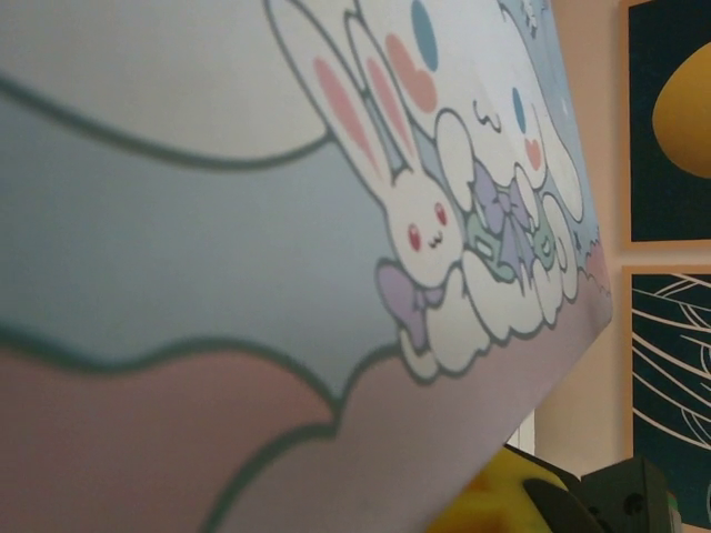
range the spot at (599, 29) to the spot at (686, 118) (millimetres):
165
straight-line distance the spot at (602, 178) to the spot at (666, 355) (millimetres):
241
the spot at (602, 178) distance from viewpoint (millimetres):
582
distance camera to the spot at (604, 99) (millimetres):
580
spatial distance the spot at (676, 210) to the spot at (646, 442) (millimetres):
298
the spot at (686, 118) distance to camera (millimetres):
536
